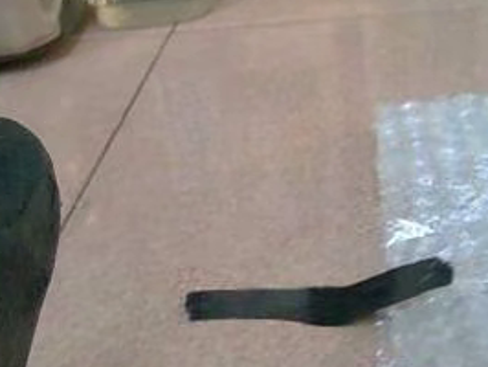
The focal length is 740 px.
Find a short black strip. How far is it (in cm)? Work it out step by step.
Pixel: (320, 301)
Edges: (189, 319), (449, 282)
Apparent span = sqrt((449 - 189)**2 + (319 - 282)**2) = 263 px
Real span ~ 7.5 cm
Distance from the camera = focal length * real span / apparent span = 740 * 7.5 / 263 = 21.1 cm
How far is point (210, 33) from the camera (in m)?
0.429
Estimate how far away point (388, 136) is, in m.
0.257
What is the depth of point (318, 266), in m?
0.228
